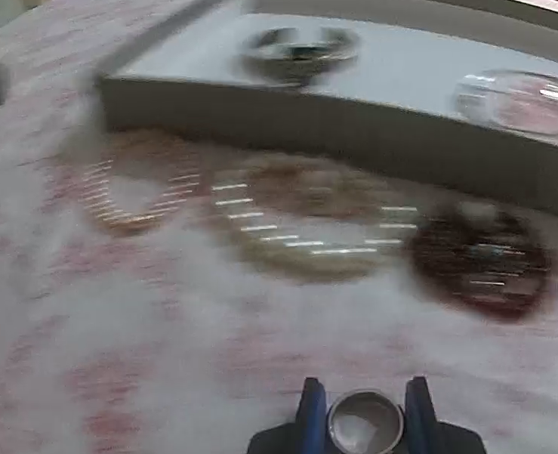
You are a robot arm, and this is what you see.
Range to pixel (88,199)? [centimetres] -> 20.4
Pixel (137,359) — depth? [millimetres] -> 143
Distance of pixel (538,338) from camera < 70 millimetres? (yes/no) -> no
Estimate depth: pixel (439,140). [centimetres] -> 17.2
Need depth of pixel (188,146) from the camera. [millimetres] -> 225
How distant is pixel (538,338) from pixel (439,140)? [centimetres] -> 8.4
